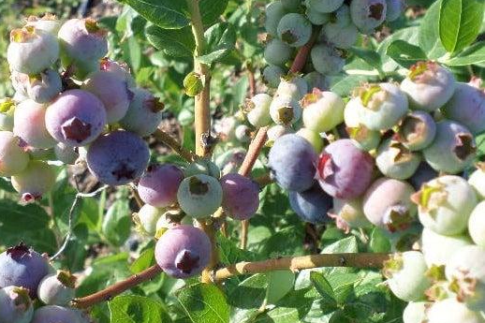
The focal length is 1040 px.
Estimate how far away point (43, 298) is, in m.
0.25
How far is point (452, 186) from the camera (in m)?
0.20
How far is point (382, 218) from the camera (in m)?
0.21
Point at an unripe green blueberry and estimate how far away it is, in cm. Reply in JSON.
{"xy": [446, 204], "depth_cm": 20.3}
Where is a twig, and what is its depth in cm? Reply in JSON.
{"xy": [117, 288], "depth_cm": 27.2}
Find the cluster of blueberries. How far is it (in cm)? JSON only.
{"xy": [67, 110], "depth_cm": 23.0}
